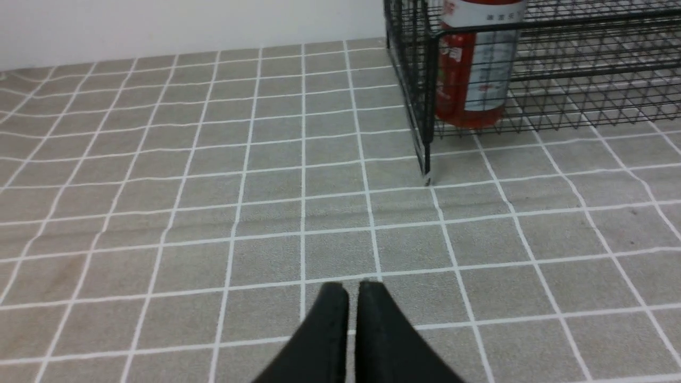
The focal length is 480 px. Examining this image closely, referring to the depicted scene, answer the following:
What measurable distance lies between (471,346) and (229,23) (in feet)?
1.398

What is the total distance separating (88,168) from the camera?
39.2 cm

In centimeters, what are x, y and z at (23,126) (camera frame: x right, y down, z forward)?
(-29.3, -6.5, 44.2)

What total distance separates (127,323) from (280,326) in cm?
8.8

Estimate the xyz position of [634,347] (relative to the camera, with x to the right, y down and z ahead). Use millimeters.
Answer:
(153, 79, 253)

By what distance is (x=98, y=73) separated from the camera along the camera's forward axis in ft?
1.701

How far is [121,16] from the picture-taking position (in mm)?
512

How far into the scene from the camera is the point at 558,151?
382 mm

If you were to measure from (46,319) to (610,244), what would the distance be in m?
0.346

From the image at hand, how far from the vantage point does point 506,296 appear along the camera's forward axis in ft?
0.921

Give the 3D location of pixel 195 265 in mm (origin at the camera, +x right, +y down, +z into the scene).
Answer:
(-94, 43, 308)

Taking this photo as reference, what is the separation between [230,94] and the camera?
47.3 cm

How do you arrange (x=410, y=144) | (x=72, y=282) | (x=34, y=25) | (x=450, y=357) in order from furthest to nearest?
(x=34, y=25)
(x=410, y=144)
(x=72, y=282)
(x=450, y=357)

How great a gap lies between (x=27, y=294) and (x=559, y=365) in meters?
0.309

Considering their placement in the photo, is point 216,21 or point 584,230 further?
point 216,21

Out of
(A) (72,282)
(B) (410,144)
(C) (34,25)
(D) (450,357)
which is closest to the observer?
(D) (450,357)

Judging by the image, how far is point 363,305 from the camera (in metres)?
0.101

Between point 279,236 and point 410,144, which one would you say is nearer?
point 279,236

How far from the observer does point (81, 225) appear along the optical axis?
1.120 feet

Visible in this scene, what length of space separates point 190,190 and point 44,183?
0.393ft

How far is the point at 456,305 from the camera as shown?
277 millimetres

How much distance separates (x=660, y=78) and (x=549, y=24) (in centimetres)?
25.6

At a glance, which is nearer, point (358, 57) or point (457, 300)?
point (457, 300)
